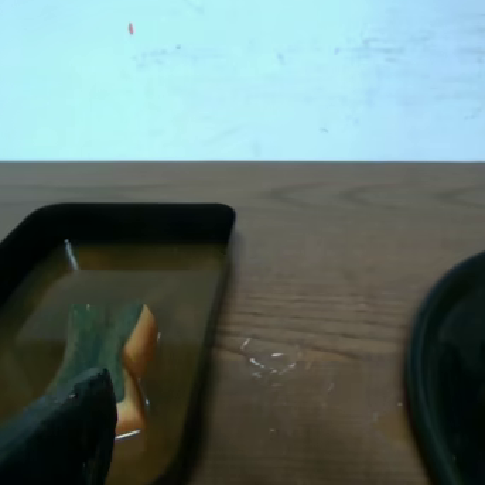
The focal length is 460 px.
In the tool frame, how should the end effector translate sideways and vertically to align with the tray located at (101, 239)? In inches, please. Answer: left 7.5; down 5.1
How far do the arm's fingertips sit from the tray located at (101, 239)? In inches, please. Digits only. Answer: 15.6
